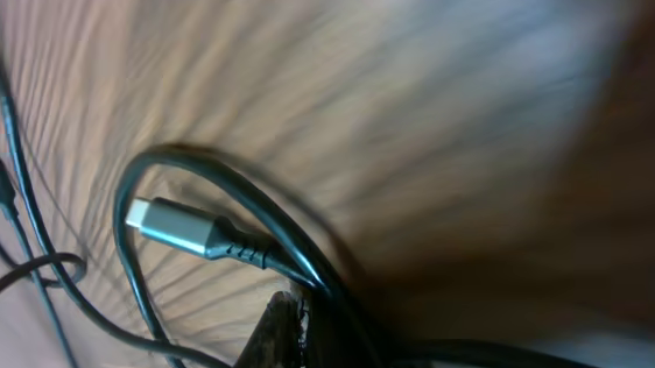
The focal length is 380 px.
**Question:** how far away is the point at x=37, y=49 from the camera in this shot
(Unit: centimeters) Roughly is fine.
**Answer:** 11 centimeters

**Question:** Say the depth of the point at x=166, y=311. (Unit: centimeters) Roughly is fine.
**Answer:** 15 centimeters

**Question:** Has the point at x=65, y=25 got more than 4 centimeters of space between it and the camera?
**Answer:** yes

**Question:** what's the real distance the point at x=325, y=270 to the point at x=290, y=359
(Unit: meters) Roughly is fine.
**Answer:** 0.02 meters

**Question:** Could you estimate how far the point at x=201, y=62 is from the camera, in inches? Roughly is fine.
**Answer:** 3 inches

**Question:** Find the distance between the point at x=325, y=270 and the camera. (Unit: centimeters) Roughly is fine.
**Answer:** 8 centimeters

